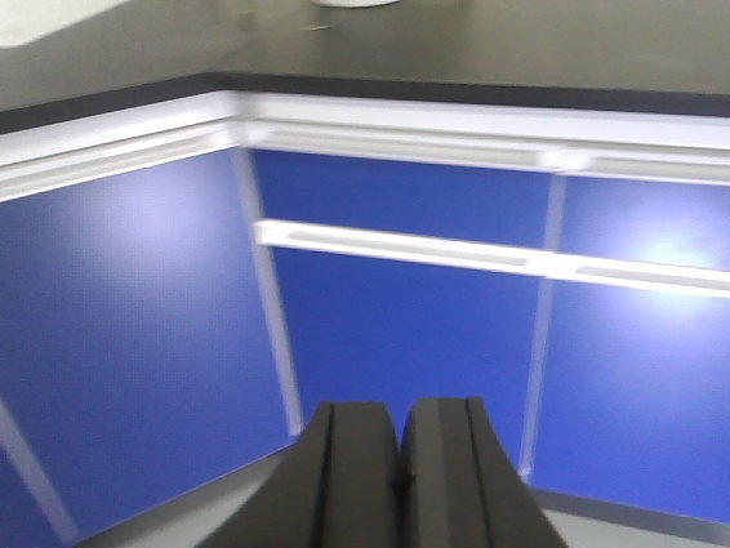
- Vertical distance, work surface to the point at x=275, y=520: 18.3 centimeters
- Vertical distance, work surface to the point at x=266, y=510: 18.3 centimeters
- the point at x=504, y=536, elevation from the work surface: 18.1 centimeters
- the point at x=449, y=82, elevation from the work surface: 0.0 centimeters
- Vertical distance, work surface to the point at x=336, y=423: 17.0 centimeters
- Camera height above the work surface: 25.7 centimeters
